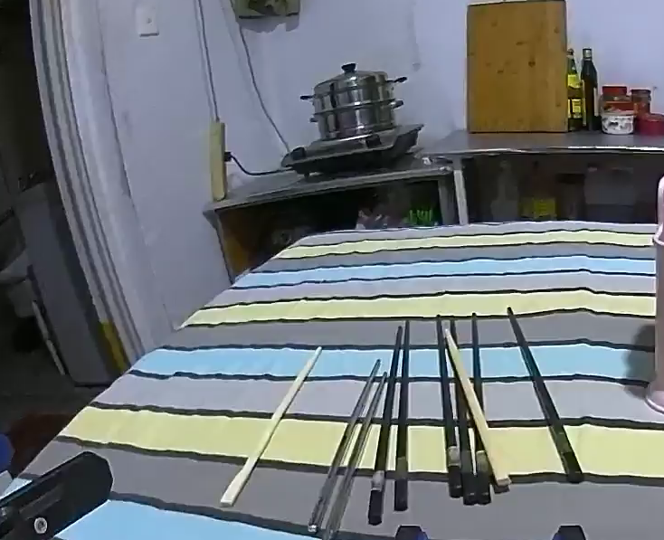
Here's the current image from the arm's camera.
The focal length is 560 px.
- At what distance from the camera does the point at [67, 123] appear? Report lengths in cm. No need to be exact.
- 136 cm
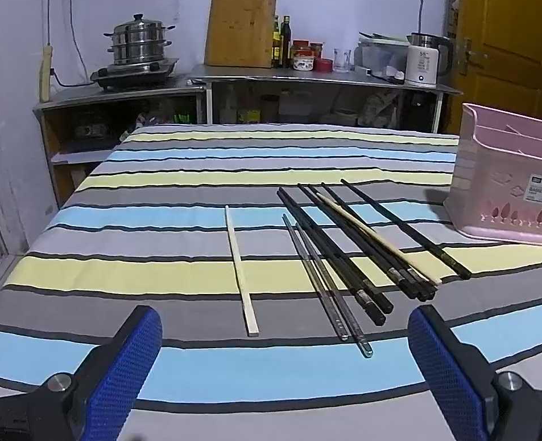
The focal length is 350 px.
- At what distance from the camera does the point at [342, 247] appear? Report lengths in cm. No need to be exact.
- 34 cm
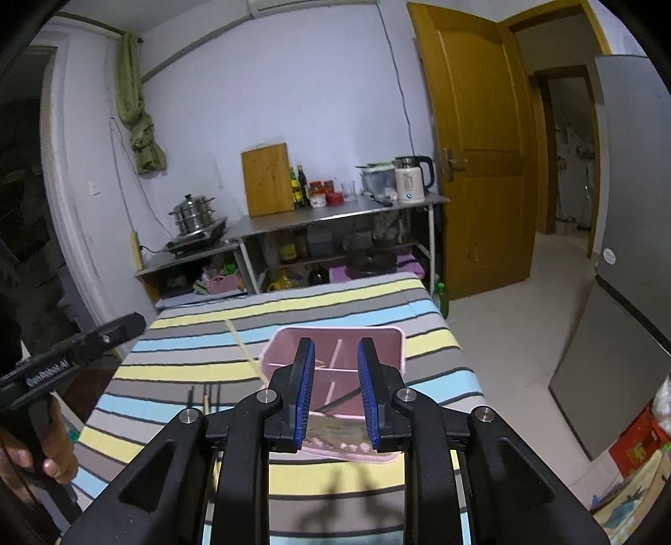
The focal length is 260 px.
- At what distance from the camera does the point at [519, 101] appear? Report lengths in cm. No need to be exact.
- 101 cm
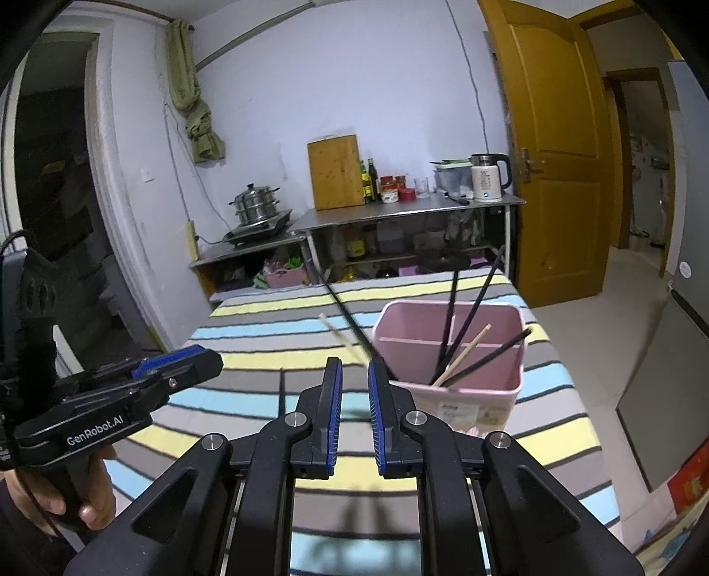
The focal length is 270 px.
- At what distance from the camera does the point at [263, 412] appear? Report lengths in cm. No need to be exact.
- 37 cm
